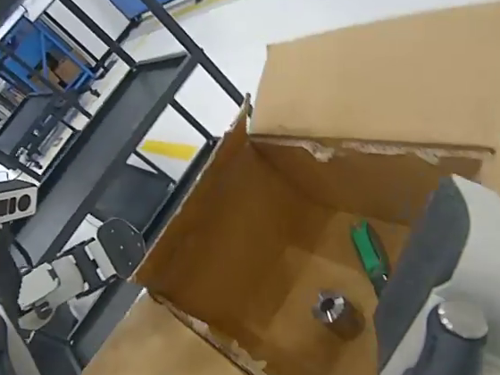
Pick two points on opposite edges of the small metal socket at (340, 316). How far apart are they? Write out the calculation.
Actual size: about 5.7 cm
Opposite edges: (318, 297), (359, 333)
Size in pixels = sqrt((359 - 318)^2 + (333 - 297)^2) = 55 px
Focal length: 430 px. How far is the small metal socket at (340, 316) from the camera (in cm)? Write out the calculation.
Distance from the camera = focal length * actual size / size in pixels = 430 * 5.7 / 55 = 44.6 cm
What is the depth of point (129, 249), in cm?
42.2
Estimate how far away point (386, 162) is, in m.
0.409
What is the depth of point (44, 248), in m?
0.836
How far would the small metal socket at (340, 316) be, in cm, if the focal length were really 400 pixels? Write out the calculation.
Distance from the camera = focal length * actual size / size in pixels = 400 * 5.7 / 55 = 41.5 cm
